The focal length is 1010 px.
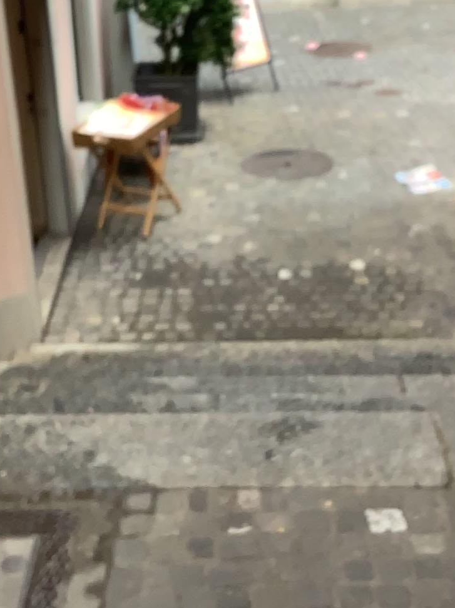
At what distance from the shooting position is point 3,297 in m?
4.60

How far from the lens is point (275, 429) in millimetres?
3326

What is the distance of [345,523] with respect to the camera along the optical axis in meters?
2.89

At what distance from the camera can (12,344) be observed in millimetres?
4695

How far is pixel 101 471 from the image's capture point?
3.12 metres

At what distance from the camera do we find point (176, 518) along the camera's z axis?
292cm

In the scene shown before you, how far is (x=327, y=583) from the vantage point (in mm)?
2671

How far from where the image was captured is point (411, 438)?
325 cm

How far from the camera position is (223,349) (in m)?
4.78
